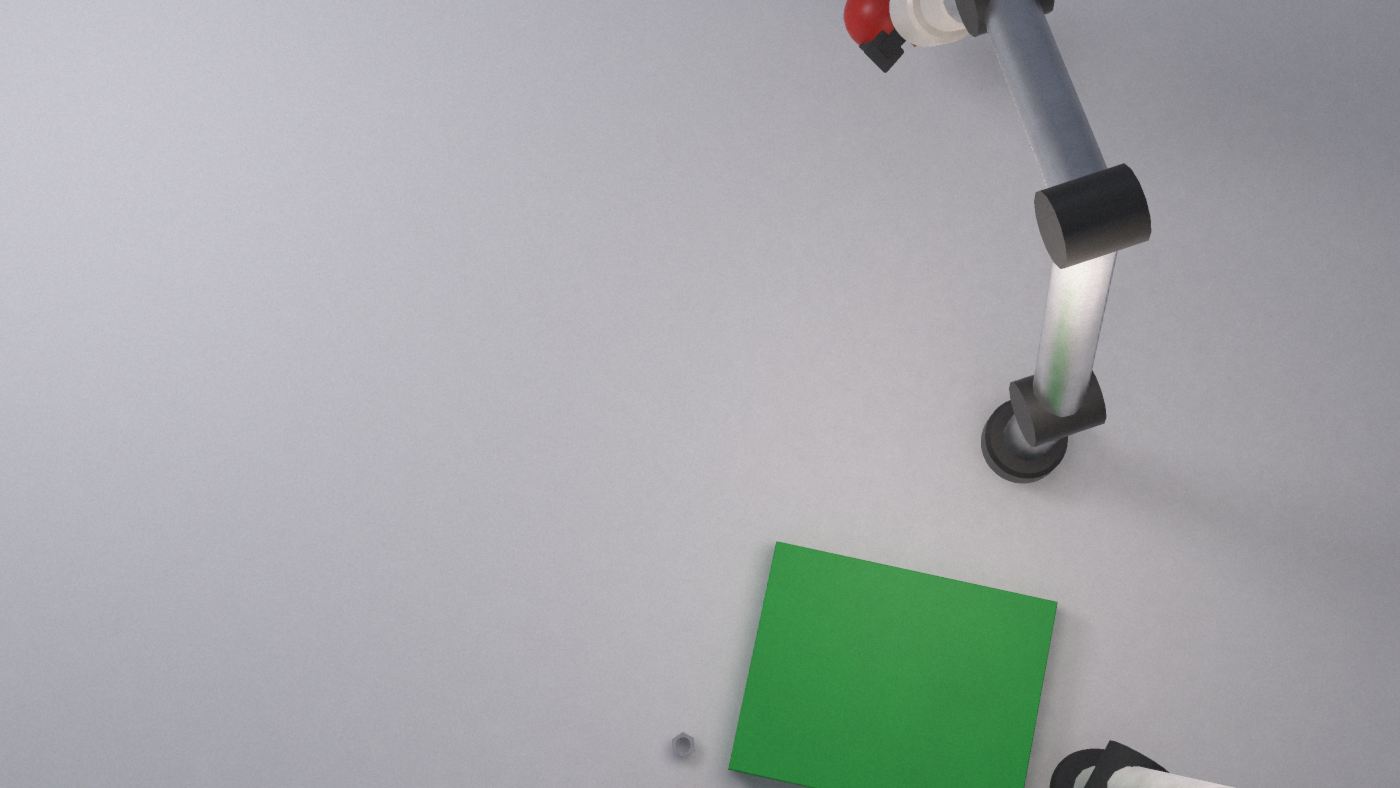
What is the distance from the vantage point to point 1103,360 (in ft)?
5.875

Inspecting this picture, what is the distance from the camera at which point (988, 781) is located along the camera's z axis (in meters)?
1.689

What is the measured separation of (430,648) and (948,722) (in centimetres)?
45.8

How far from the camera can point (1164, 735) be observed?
5.648ft

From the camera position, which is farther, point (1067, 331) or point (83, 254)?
point (83, 254)

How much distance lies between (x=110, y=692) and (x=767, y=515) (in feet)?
1.966

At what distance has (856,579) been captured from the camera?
1725 millimetres

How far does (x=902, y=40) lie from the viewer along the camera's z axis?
164.8 centimetres

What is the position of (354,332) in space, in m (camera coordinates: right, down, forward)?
(-0.315, -0.056, 1.796)

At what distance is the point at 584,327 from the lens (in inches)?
70.75

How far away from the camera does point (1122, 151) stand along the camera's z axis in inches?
72.12

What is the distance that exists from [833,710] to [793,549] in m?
0.144

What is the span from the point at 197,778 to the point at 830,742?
55.1 centimetres

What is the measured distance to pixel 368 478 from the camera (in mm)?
1768

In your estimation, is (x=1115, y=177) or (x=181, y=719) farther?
(x=181, y=719)

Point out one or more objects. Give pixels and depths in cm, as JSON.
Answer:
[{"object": "box", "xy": [890, 678], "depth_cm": 170.8}]

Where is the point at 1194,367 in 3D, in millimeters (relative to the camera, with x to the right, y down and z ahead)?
(450, -24, 1789)
